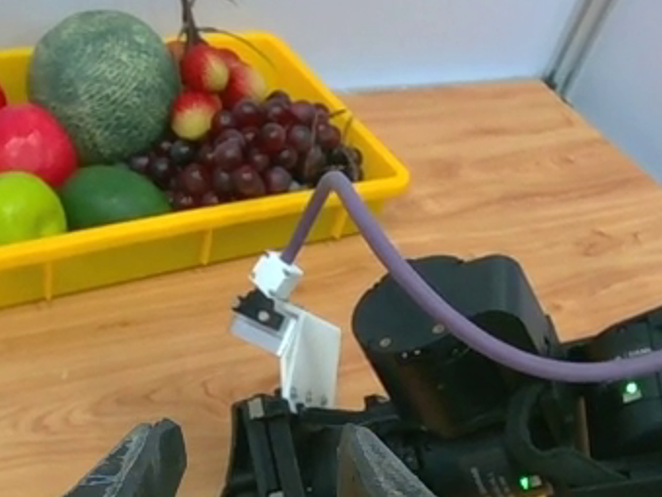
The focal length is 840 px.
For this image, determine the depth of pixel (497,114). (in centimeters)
Looks like 97.7 cm.

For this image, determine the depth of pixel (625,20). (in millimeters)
The camera is 1041 mm from pixel (625,20).

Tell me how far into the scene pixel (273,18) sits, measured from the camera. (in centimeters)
Its depth is about 84.7 cm.

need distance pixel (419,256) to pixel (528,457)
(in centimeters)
~40.6 cm

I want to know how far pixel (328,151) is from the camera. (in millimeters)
Somewhere near 713 mm.

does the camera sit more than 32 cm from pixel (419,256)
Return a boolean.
True

